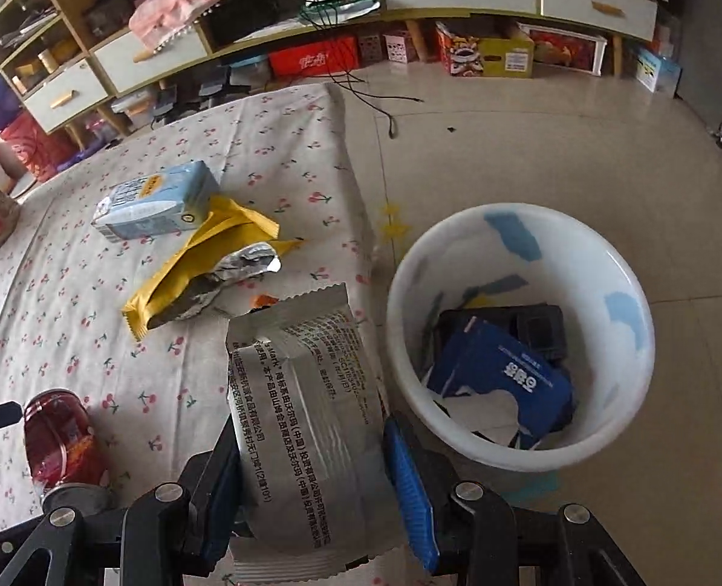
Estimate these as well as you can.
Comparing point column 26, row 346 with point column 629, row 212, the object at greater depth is point column 629, row 212.
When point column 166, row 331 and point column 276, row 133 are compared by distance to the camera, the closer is point column 166, row 331.
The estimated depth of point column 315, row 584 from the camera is 14.2 cm.
